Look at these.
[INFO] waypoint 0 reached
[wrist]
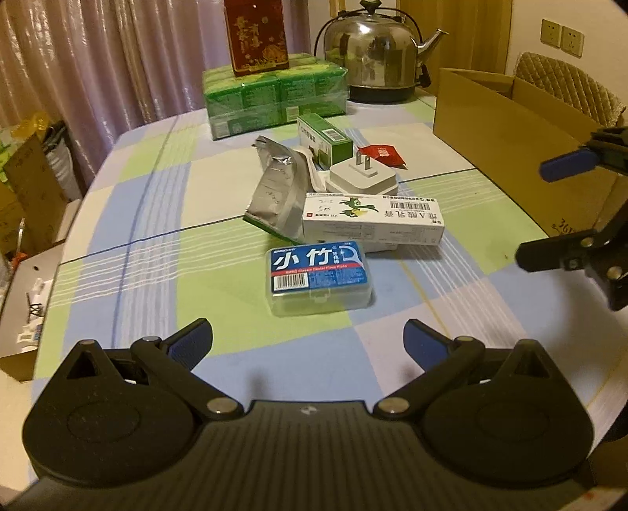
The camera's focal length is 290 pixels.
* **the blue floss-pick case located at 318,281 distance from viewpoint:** 0.225 meters
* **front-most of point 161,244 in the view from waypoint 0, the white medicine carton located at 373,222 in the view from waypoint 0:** the white medicine carton located at 373,222 in the view from waypoint 0
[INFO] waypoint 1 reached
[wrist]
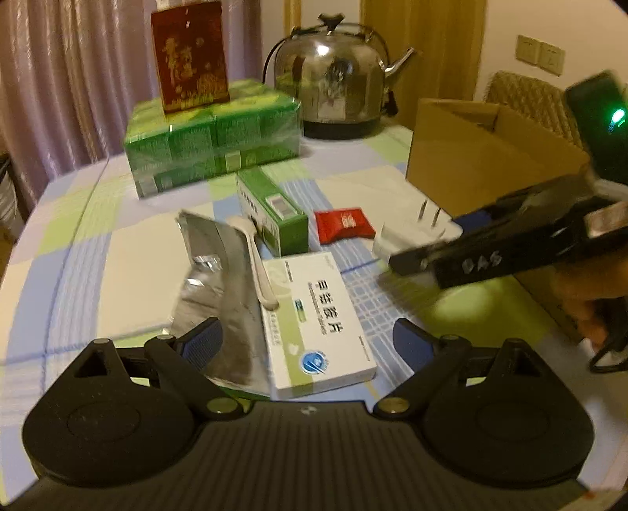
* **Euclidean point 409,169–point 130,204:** 0.380 meters
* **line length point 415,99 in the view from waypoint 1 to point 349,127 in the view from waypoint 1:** 0.282 meters
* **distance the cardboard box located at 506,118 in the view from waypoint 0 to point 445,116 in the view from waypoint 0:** 0.141 meters
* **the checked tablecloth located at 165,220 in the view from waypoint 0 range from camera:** 0.340 meters
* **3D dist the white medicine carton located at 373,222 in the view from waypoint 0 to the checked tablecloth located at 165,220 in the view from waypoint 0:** 0.259 meters
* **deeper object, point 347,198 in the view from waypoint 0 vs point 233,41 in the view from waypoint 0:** point 233,41 in the view from waypoint 0
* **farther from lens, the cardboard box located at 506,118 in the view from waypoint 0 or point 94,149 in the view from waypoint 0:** point 94,149 in the view from waypoint 0
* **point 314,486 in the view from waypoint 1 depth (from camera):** 0.040 meters
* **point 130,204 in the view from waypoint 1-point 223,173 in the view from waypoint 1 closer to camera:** point 130,204 in the view from waypoint 1
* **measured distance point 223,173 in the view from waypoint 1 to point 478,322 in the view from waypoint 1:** 0.366 meters
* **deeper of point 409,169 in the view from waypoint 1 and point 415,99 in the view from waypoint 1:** point 415,99 in the view from waypoint 1
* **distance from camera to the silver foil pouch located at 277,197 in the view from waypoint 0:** 0.273 meters
